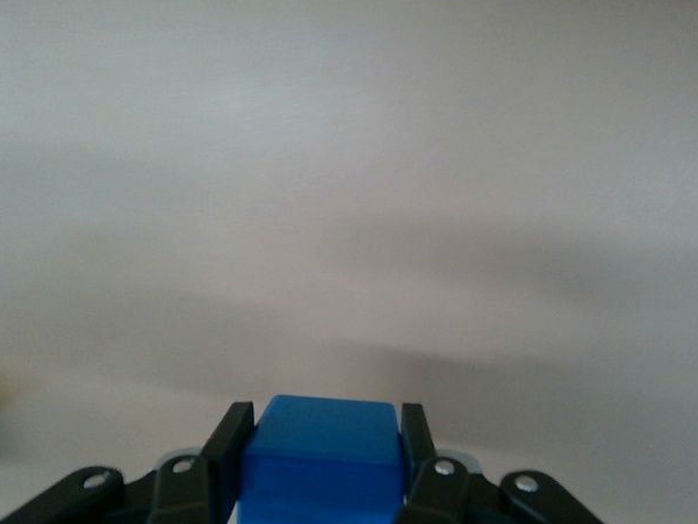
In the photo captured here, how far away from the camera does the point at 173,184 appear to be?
0.268m

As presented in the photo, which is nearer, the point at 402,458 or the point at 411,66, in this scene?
the point at 402,458

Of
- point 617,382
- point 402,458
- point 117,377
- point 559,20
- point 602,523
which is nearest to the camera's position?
point 602,523

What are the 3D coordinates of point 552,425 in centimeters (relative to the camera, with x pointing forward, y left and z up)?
(26.5, -12.2, -9.8)

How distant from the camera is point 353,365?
10.82 inches

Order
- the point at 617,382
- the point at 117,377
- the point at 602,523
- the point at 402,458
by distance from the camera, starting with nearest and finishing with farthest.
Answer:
1. the point at 602,523
2. the point at 402,458
3. the point at 617,382
4. the point at 117,377

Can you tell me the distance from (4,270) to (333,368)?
225mm

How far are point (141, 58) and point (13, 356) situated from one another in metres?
0.217

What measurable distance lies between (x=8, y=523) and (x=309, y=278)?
0.604ft

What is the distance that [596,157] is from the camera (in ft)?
0.763

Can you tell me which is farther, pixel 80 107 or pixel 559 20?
pixel 80 107

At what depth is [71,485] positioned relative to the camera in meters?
0.106

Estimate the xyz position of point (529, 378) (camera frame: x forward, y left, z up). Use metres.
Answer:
(0.261, -0.106, -0.068)

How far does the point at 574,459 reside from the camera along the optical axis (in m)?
0.267

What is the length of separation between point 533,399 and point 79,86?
12.75 inches

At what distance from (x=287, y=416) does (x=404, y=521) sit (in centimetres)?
7.1

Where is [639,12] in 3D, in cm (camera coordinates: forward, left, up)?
(21.7, -14.3, 12.3)

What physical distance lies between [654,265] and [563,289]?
0.049m

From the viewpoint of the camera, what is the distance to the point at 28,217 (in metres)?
0.285

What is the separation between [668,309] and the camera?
242 millimetres

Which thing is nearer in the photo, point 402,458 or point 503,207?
point 402,458

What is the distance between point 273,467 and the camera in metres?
0.129

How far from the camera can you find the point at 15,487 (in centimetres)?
33.1
